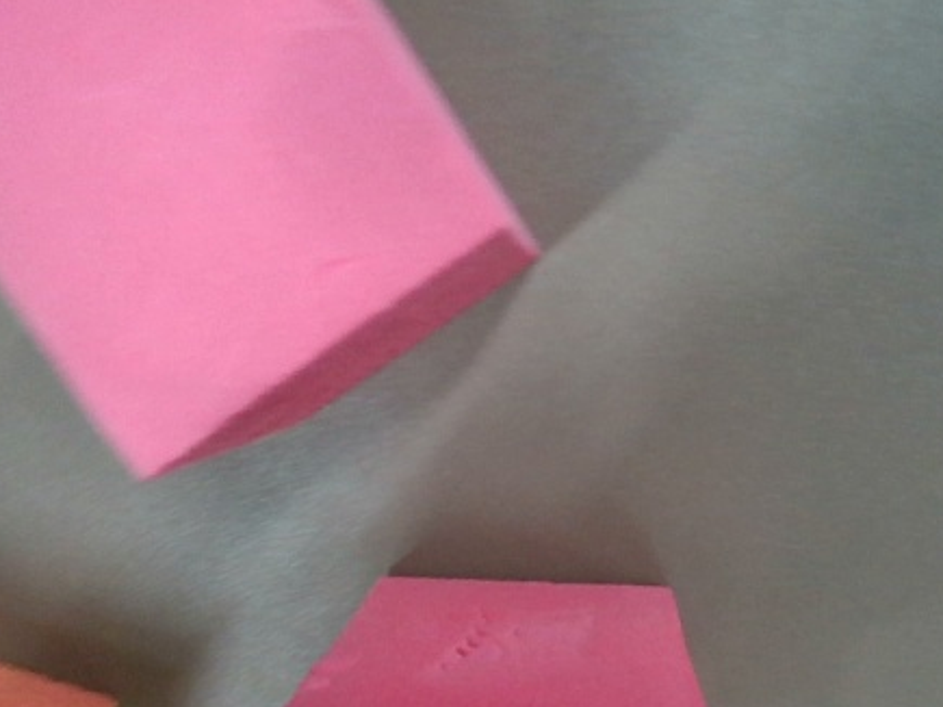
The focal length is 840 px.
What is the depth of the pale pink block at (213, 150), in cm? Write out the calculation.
Real size ≈ 5.9 cm
Edges: (7, 294), (393, 25)
Apparent size = √((393 − 7)² + (294 − 25)²) = 470 px
Depth = focal length × real size ÷ apparent size = 840 × 5.9 ÷ 470 = 10.5 cm
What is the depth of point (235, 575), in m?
0.175
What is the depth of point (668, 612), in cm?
15.5
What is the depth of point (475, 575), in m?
0.173
